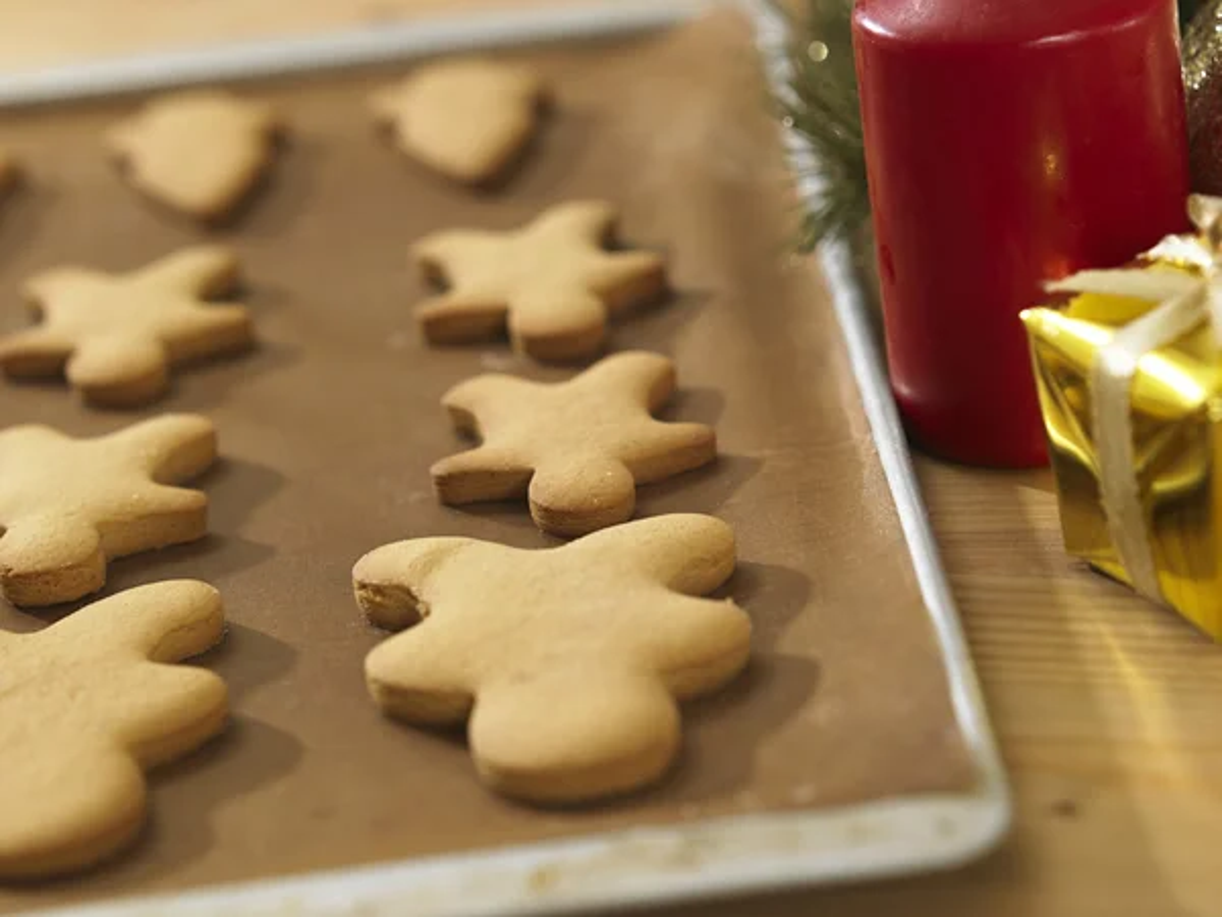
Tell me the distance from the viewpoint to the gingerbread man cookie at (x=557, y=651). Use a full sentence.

The distance from the camera to the gingerbread man cookie at (x=557, y=651) comes out to 0.505 m.

